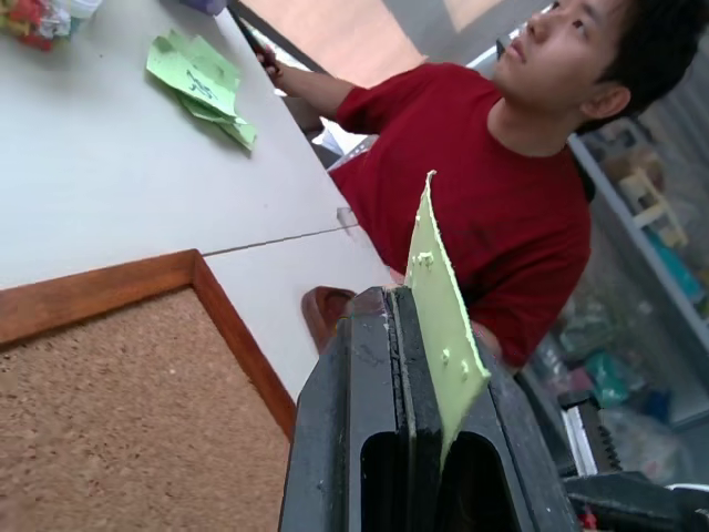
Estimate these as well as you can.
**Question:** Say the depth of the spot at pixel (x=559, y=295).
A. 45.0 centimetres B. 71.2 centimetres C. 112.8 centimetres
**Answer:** B

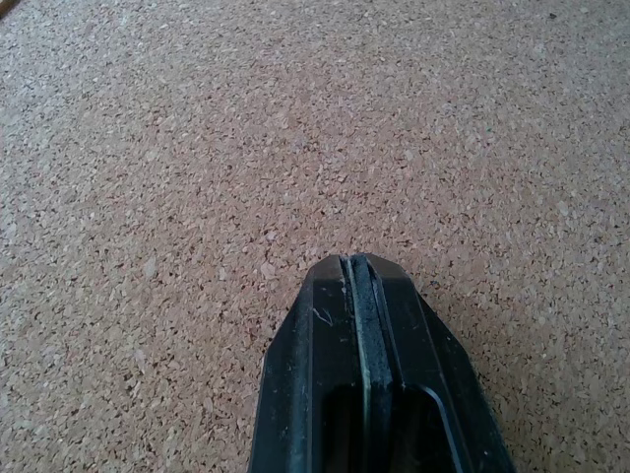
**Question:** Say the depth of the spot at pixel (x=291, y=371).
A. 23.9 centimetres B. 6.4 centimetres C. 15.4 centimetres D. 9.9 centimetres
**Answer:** B

